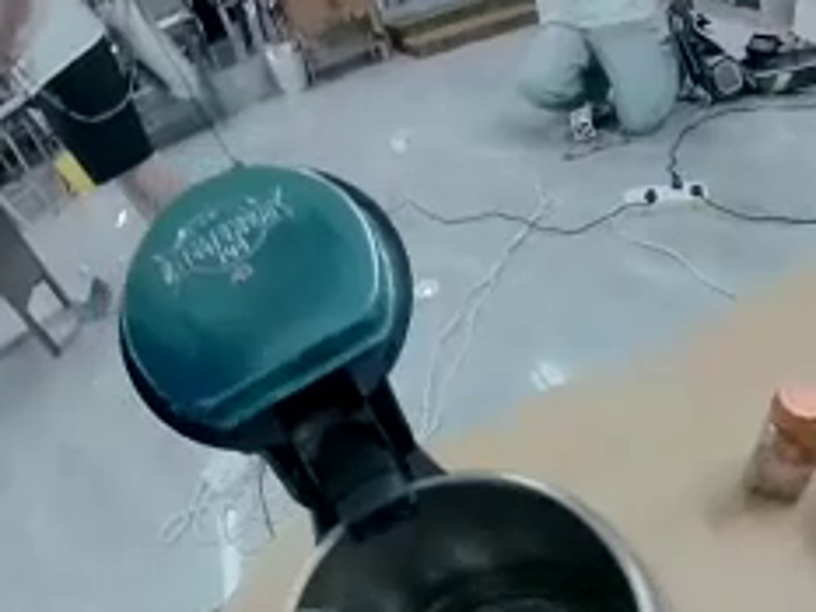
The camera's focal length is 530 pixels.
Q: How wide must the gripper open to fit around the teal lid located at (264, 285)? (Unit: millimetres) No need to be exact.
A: About 79 mm
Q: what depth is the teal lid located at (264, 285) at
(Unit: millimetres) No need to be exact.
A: About 136 mm
